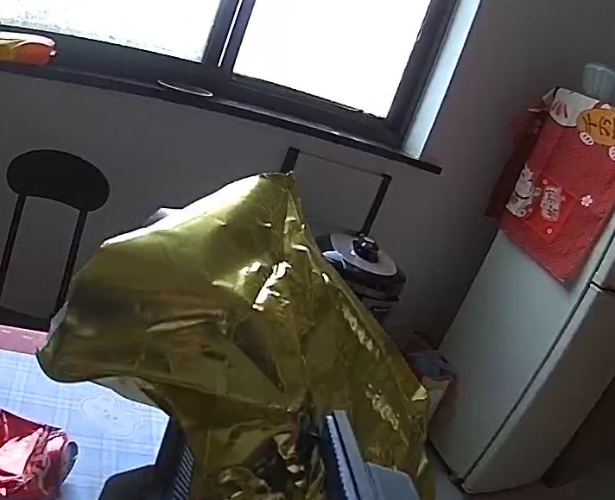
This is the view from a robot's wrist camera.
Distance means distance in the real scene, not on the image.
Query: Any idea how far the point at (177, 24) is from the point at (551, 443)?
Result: 1866 mm
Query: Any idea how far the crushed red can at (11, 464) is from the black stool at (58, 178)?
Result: 840 mm
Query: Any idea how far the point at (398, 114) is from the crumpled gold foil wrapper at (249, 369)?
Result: 1758 mm
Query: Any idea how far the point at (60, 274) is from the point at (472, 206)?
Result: 1391 mm
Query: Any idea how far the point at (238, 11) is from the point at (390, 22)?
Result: 529 mm
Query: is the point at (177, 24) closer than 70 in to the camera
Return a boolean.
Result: true
